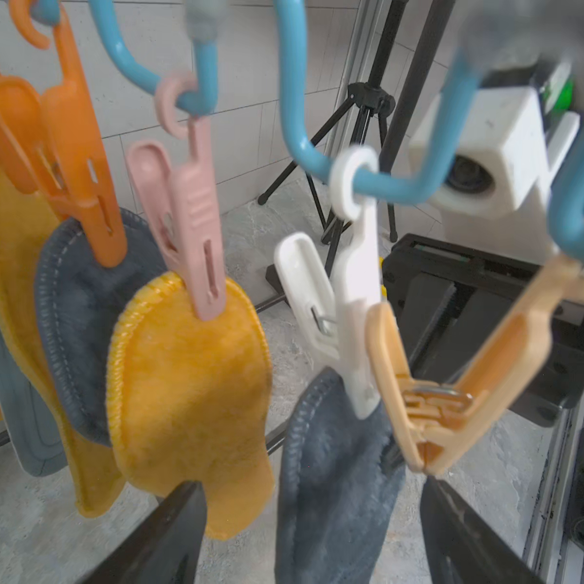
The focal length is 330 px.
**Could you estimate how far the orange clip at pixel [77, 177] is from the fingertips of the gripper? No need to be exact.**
around 0.12 m

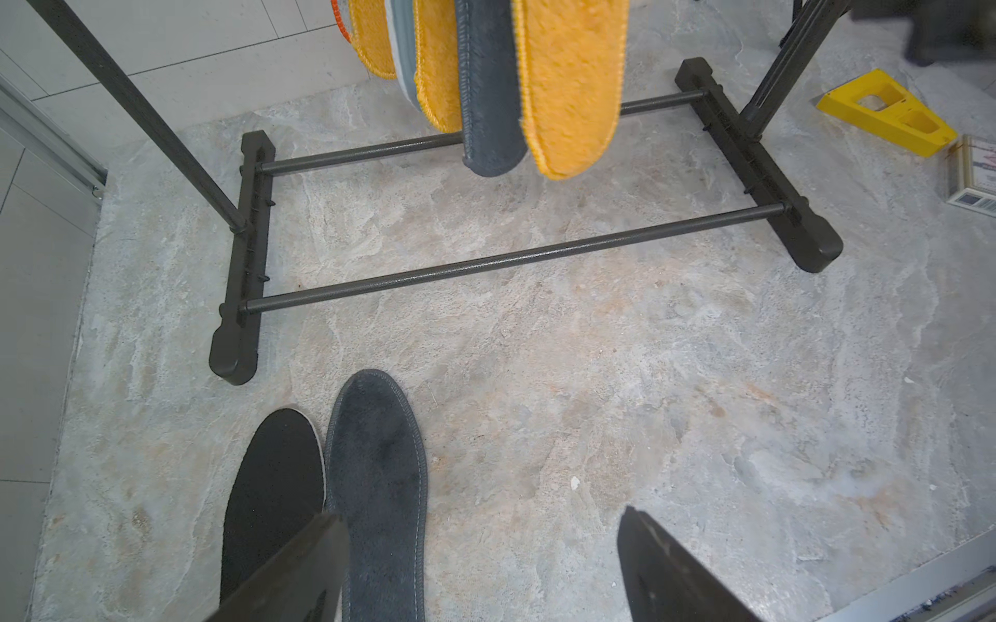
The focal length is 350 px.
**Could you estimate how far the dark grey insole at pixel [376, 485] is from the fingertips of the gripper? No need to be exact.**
around 0.21 m

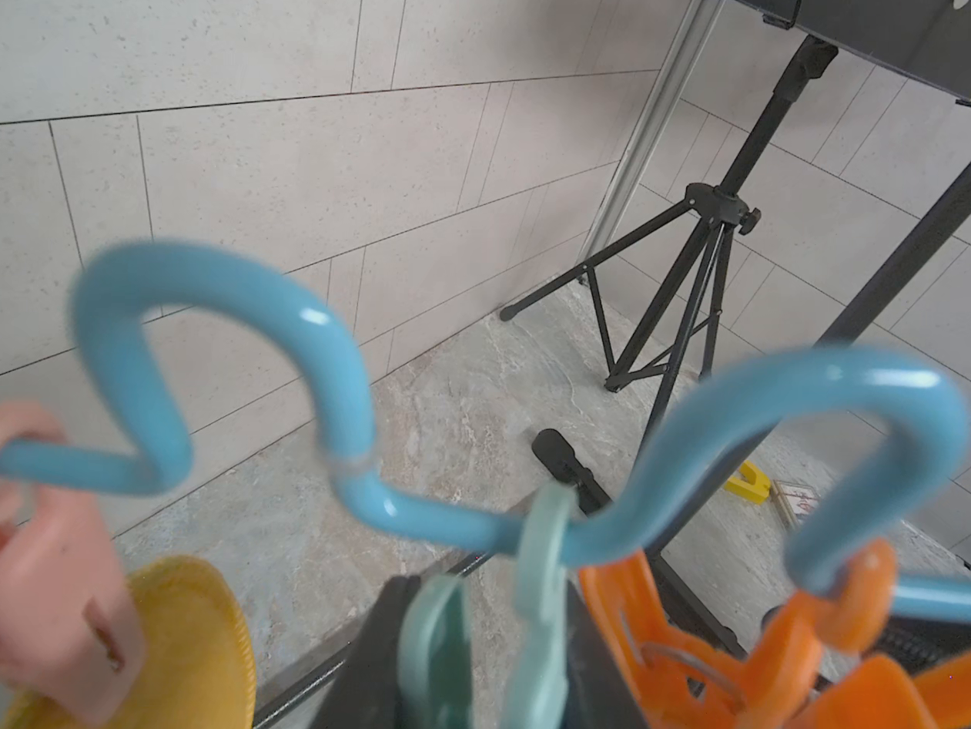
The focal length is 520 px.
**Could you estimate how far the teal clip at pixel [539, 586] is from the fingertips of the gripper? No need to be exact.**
around 0.02 m

